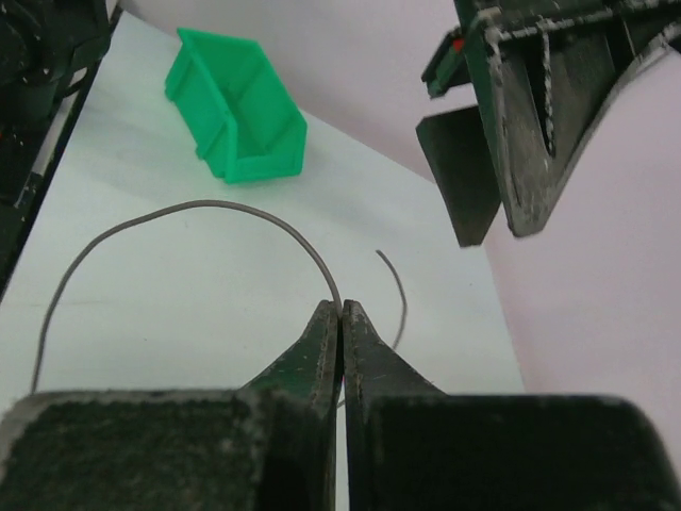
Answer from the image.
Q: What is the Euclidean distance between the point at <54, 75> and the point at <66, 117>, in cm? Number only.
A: 12.7
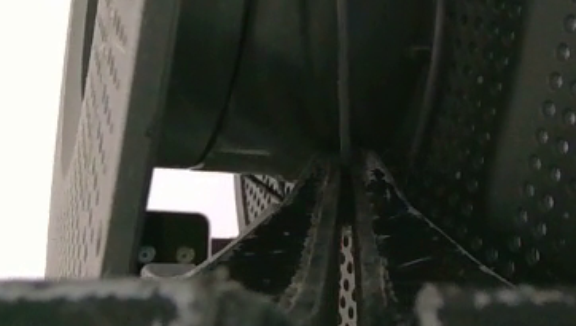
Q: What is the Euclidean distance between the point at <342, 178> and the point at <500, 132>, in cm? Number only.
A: 3.4
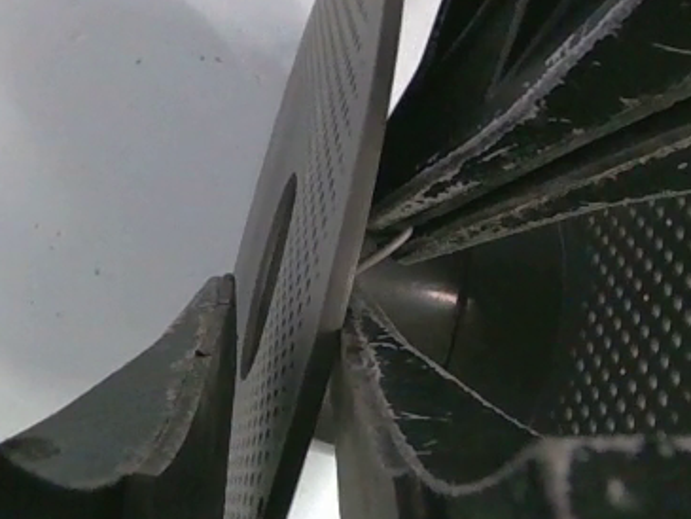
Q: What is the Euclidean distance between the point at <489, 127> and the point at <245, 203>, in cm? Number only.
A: 20.4
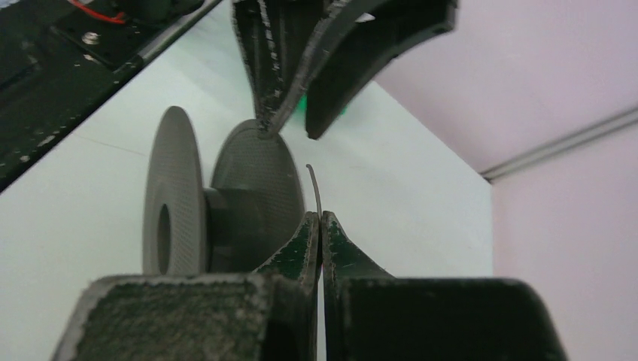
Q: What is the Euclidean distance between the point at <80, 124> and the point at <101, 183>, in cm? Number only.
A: 7.0
